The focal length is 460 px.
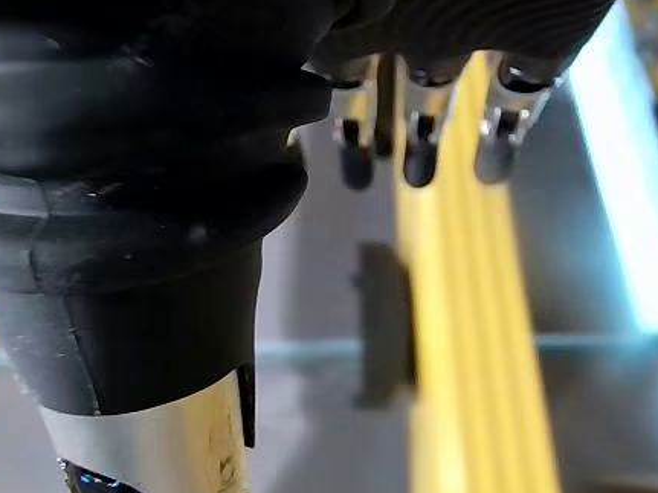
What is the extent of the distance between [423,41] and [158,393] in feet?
0.277

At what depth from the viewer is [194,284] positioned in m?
0.063

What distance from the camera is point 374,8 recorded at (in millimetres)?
73

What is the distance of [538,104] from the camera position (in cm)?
14.3

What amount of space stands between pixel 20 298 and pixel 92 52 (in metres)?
0.030

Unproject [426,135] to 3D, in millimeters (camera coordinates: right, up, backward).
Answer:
(36, 40, -164)

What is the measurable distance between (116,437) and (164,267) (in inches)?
1.22

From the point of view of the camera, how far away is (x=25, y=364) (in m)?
0.064

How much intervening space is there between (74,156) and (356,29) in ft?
0.206

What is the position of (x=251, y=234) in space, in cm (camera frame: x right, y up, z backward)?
(-1.0, 0.2, -6.4)

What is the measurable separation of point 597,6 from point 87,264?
9.2cm

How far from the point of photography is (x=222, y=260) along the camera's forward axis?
6.3 centimetres

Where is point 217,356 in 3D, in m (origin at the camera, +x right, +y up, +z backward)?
(-0.017, -0.017, -0.072)

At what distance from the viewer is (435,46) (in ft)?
0.329

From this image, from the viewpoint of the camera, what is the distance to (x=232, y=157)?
6.2 centimetres

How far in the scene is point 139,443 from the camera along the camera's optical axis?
2.86 inches

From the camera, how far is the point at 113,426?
0.230 feet
